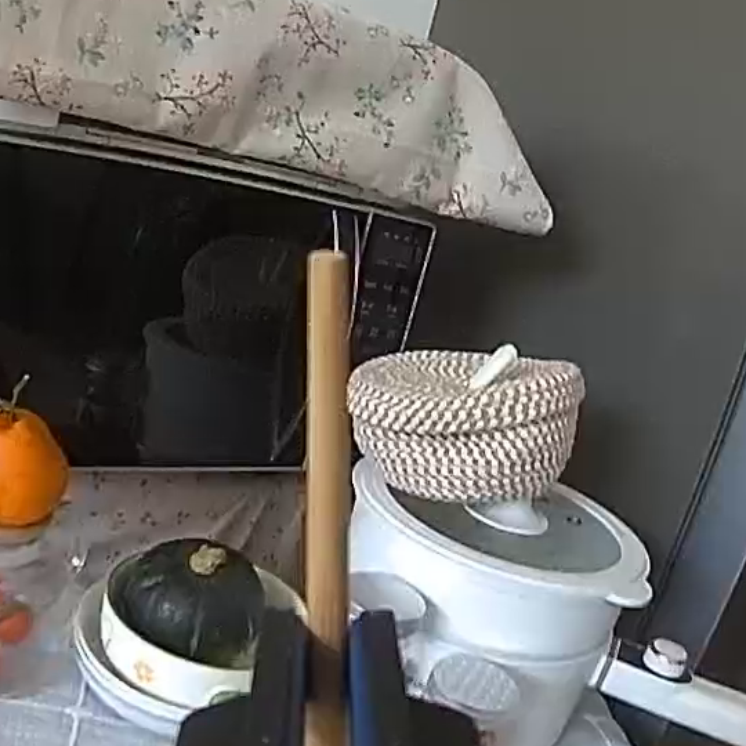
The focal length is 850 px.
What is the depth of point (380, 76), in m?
0.630
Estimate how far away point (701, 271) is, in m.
0.718
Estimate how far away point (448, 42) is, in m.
0.975
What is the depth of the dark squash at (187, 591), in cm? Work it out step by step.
Physical size: about 8.2 cm
Edge pixels: (173, 654), (199, 539)
Apparent size = sqrt((199 - 173)^2 + (654 - 539)^2) = 118 px
Depth = focal length * physical size / apparent size = 850 * 8.2 / 118 = 59.1 cm
